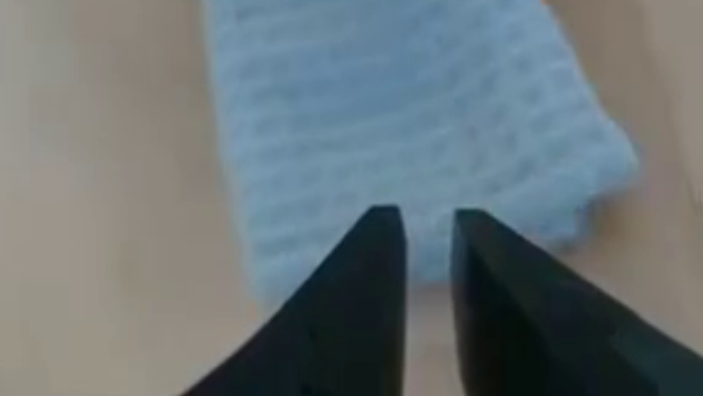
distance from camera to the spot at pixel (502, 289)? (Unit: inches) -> 3.3
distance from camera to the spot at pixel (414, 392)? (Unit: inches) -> 7.1
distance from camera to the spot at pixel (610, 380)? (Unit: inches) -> 2.6
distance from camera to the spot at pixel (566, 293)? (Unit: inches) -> 3.3
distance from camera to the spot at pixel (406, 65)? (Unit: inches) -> 7.3
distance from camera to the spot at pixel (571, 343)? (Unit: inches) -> 2.8
